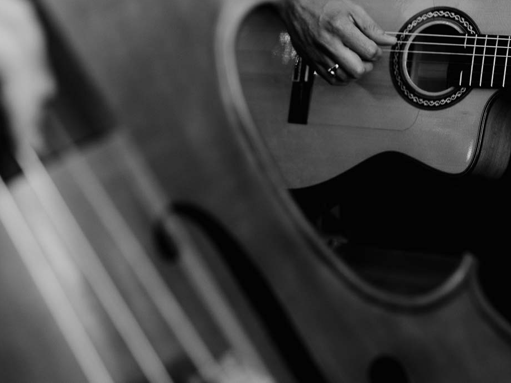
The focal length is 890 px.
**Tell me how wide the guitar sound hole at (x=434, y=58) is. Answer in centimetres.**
Best guess: 8.6 centimetres.

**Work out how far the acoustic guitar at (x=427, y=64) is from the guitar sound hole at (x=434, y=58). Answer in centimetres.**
Close to 1.2 centimetres.

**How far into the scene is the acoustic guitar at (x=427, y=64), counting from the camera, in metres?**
1.027 metres from the camera.

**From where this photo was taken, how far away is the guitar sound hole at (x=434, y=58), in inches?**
I'd say 40.1 inches.

